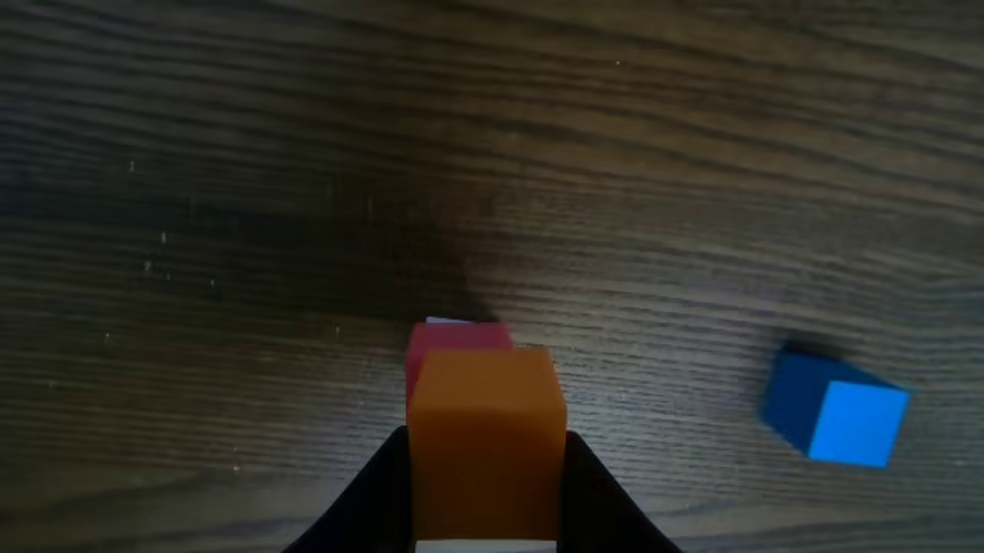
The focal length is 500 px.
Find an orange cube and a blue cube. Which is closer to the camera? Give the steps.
Orange cube: at (486, 424), depth ~ 8.3 cm
Blue cube: at (835, 409), depth ~ 15.0 cm
Depths: 8.3 < 15.0
Closer to the camera: orange cube
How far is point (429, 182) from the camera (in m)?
0.157
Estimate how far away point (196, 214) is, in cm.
15.5
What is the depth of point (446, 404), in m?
0.084
